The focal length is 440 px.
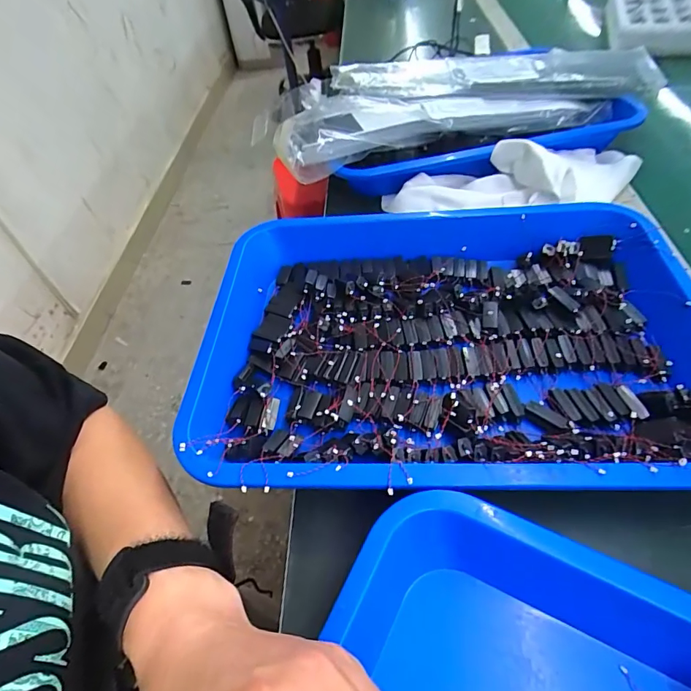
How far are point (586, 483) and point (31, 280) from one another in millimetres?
1280

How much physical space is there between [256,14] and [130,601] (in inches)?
91.03

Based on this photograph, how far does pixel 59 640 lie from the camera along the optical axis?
202 mm

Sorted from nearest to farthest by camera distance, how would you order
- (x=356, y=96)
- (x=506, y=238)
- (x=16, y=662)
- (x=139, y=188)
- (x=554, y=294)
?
(x=16, y=662), (x=554, y=294), (x=506, y=238), (x=356, y=96), (x=139, y=188)

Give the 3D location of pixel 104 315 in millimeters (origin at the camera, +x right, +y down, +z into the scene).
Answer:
(-775, -98, 1426)

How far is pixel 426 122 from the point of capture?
19.12 inches

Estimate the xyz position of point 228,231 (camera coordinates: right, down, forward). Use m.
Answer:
(-0.446, -0.438, 1.697)

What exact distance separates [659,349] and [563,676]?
0.232 metres

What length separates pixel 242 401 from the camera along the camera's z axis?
34.3 centimetres

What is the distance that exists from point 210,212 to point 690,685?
183.0 centimetres

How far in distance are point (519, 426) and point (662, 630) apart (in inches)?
5.07

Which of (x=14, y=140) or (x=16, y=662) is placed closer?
(x=16, y=662)

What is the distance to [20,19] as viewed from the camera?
1.276 m

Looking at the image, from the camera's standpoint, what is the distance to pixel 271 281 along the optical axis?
1.426 ft

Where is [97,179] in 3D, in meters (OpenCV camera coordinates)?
(-0.794, -0.532, 1.418)

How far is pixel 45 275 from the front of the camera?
1201mm

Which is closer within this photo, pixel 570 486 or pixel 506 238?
pixel 570 486

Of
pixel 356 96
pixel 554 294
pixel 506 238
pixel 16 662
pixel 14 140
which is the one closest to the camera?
pixel 16 662

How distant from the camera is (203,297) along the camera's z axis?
1.493 metres

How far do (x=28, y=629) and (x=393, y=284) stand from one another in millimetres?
320

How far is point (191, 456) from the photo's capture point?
27.5 cm

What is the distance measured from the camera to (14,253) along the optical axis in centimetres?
107.3
